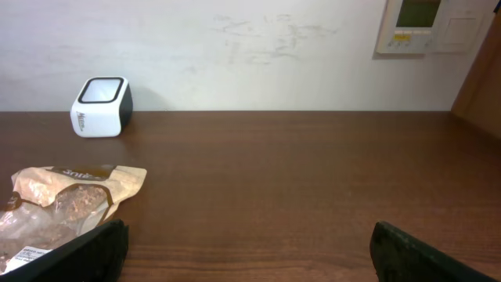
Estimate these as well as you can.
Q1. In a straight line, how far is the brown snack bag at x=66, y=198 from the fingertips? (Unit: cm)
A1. 29.9 cm.

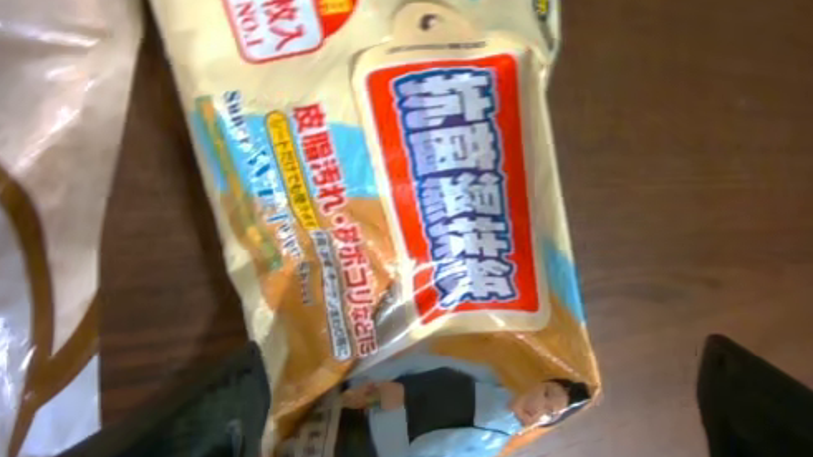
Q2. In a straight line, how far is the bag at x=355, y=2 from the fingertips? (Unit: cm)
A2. 9.8 cm.

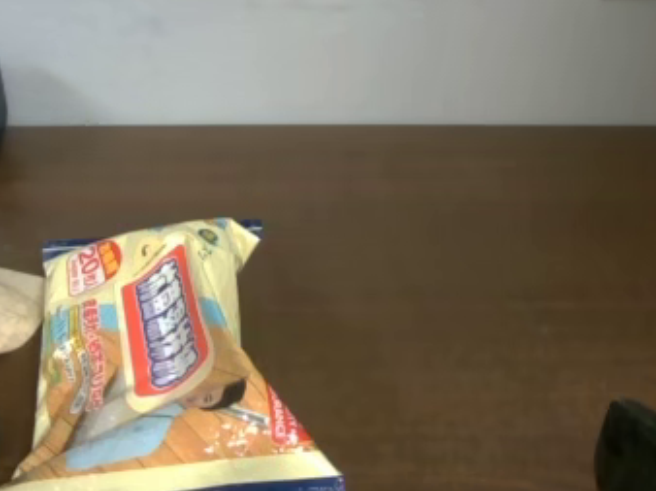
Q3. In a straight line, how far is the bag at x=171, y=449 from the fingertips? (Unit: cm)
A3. 15.7 cm.

